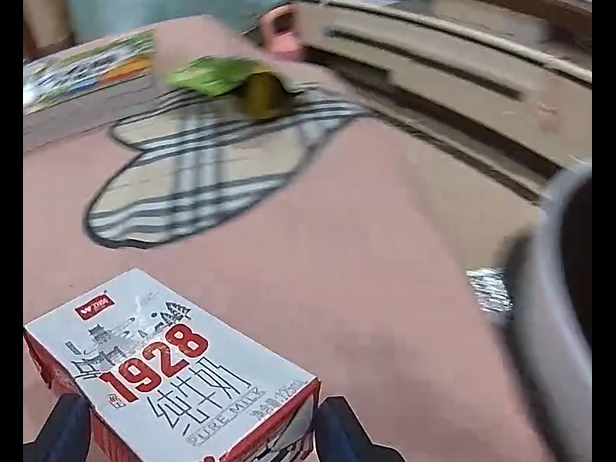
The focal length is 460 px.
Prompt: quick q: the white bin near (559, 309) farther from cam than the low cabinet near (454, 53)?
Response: no

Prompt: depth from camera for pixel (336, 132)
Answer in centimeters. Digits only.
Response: 27.6

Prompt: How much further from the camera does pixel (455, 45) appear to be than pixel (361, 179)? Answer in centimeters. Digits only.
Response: 82.5

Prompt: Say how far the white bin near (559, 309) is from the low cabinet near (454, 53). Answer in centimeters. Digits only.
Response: 111.1

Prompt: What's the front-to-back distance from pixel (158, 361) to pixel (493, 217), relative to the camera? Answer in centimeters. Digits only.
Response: 84.5

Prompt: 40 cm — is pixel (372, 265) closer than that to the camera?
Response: yes

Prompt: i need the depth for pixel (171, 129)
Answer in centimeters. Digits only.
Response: 31.0

